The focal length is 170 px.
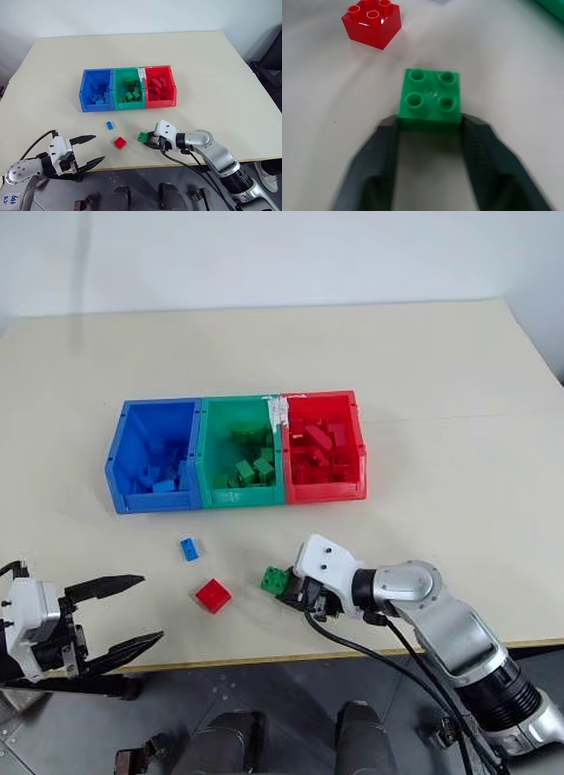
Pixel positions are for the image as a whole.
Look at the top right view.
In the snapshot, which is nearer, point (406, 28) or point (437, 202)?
point (437, 202)

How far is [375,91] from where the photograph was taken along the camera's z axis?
11.2 cm

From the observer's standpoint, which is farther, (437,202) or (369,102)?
(369,102)

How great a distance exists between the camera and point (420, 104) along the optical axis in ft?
0.270

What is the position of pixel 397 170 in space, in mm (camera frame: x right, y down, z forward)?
(-12, 32, 85)

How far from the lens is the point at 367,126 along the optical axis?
98mm

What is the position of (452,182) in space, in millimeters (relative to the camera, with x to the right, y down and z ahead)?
(15, 36, 80)

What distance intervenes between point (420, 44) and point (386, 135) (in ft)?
0.294

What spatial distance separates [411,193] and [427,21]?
13.3 cm

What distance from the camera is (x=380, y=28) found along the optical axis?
4.72 inches

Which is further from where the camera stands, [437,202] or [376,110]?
[376,110]

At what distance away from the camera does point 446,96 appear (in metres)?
0.085

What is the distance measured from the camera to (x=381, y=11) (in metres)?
0.125

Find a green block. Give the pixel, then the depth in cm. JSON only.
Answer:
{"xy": [430, 101], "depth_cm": 8.6}

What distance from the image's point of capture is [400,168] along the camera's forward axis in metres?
0.086

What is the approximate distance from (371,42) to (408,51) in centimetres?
2.8

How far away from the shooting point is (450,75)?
91 millimetres

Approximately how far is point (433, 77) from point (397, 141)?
0.124 ft
